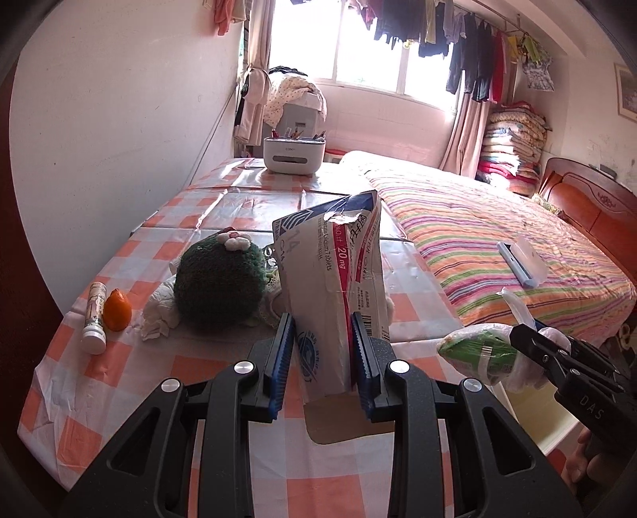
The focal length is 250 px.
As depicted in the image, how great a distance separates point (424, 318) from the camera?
0.295 metres

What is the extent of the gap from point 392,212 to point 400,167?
0.633m

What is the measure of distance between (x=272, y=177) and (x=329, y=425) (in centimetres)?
74.8

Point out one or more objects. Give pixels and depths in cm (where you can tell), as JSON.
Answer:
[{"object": "white organiser", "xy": [294, 154], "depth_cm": 72.9}, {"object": "white tube", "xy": [93, 319]}, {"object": "green plush toy", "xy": [219, 282], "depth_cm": 20.1}, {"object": "checked tablecloth", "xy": [120, 383]}, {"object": "crumpled white tissue", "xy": [159, 310], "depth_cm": 21.9}]

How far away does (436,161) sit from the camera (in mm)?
2585

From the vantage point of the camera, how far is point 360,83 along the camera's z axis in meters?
2.141

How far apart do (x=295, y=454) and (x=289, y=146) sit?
77.3 centimetres

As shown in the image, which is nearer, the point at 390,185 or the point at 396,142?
the point at 390,185

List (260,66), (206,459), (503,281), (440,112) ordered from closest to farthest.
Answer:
(206,459)
(503,281)
(260,66)
(440,112)

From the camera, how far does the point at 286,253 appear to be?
0.134 meters

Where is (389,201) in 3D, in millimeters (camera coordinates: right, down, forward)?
(221, -194, 745)

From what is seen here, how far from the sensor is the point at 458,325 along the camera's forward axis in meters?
0.286

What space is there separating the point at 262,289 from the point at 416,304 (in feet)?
0.685

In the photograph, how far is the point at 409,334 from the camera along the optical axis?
27.0 centimetres

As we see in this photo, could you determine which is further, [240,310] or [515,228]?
[515,228]

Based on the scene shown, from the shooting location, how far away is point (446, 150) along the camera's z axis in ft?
8.187

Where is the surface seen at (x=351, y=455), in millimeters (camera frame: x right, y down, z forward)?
(26, 155, 152)

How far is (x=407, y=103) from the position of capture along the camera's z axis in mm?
2230
